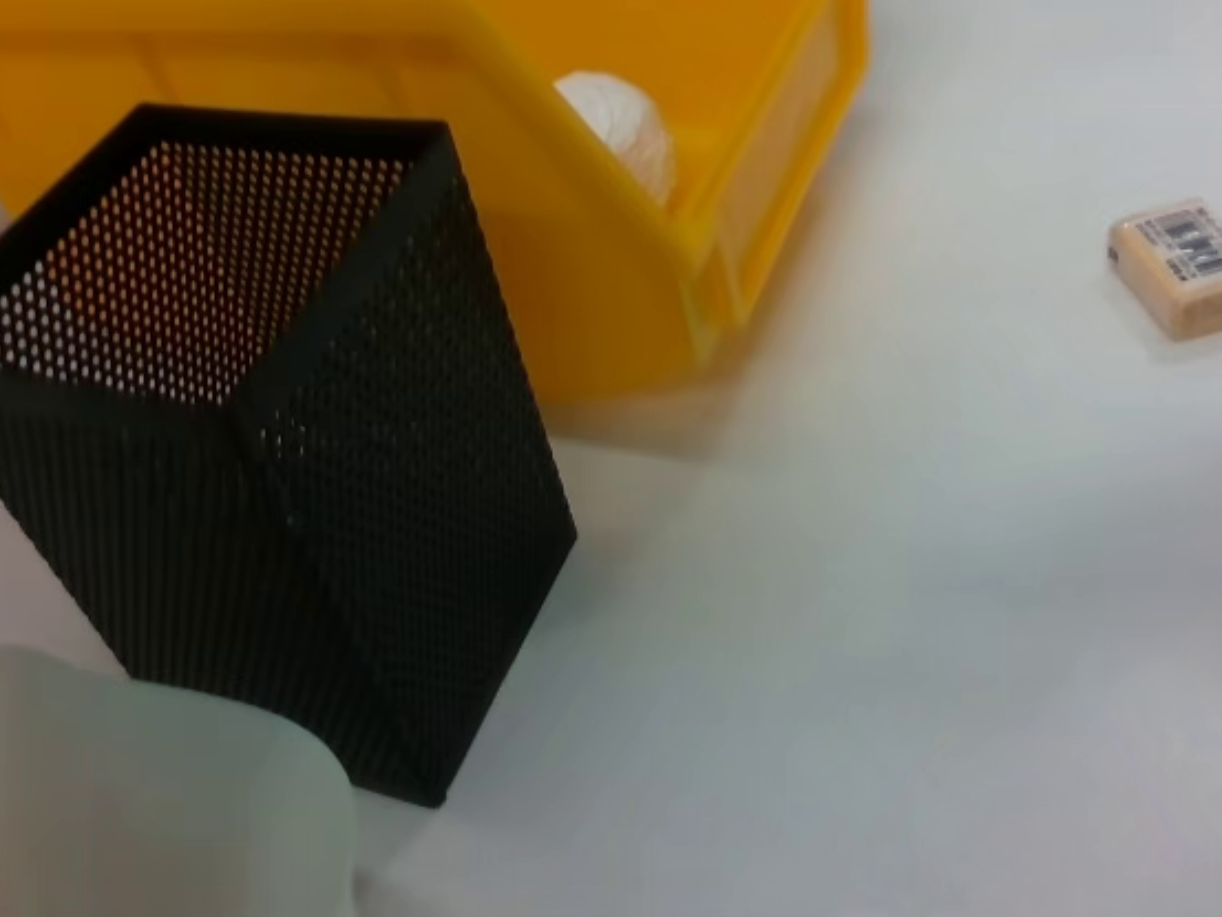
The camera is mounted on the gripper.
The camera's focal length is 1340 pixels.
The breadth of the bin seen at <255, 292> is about 10cm.
